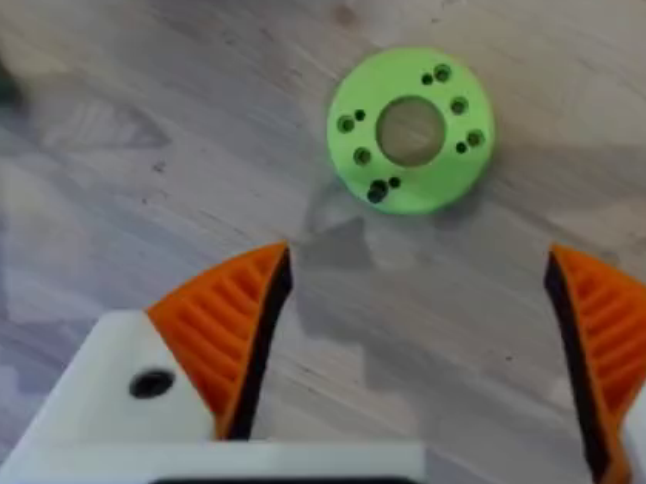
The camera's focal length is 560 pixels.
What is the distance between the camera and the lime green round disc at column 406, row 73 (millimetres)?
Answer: 292
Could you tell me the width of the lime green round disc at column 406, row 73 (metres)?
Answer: 0.09
